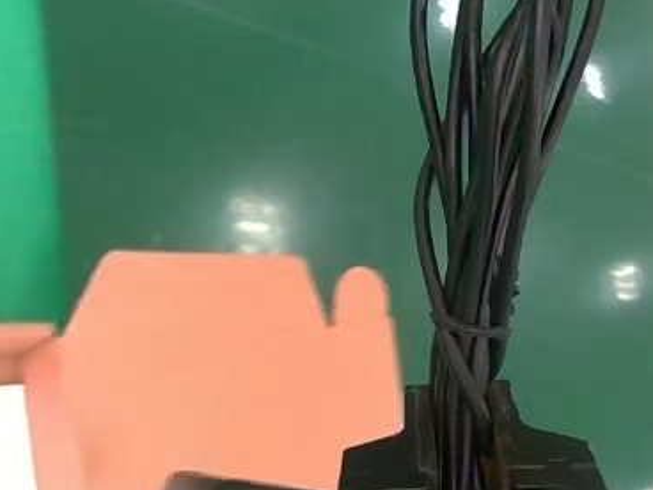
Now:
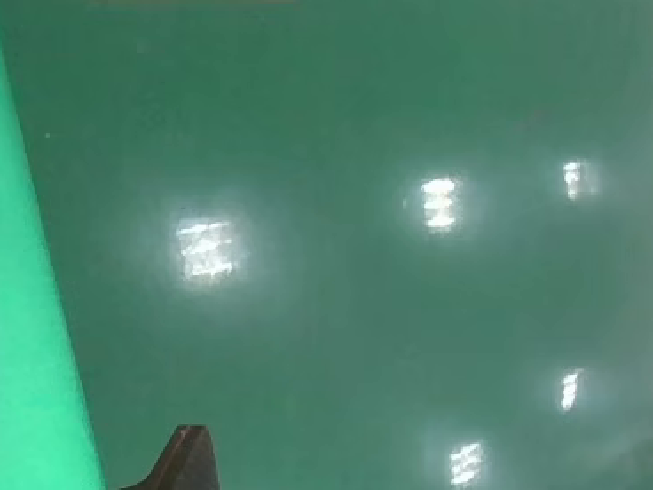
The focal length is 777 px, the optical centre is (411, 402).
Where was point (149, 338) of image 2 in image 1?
out of view
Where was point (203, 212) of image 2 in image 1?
out of view
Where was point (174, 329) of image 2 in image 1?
out of view
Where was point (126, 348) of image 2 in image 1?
out of view
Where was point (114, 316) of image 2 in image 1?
out of view
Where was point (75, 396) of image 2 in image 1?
out of view
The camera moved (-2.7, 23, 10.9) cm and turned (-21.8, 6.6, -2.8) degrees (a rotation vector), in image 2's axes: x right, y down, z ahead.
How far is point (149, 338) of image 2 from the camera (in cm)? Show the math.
Match in image 1: out of view, so can't triangulate
Depth ≈ 46.9 cm
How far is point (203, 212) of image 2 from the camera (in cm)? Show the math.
Match in image 1: out of view, so can't triangulate
Depth ≈ 48.6 cm
